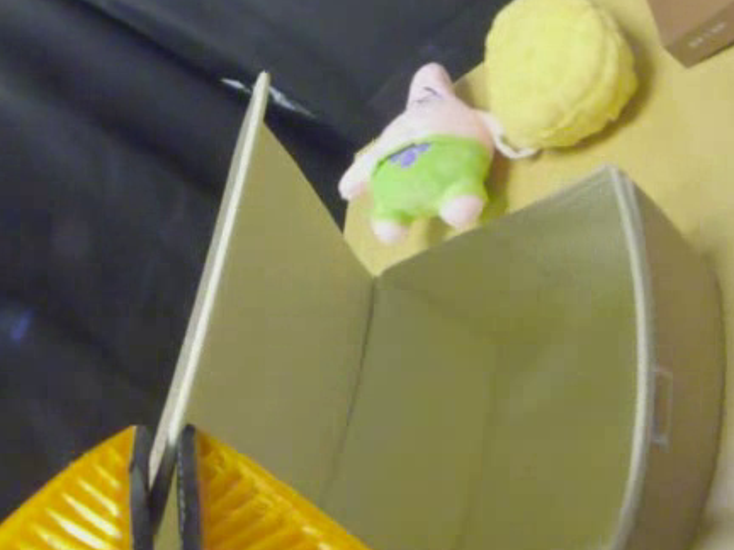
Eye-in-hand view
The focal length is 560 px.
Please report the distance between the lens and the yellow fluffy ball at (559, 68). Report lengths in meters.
0.44 meters
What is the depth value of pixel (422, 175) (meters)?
0.57 meters
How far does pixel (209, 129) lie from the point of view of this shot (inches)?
34 inches
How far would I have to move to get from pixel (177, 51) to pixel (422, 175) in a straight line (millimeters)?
585 millimeters
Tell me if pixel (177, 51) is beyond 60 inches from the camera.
no
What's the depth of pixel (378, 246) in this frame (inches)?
30 inches
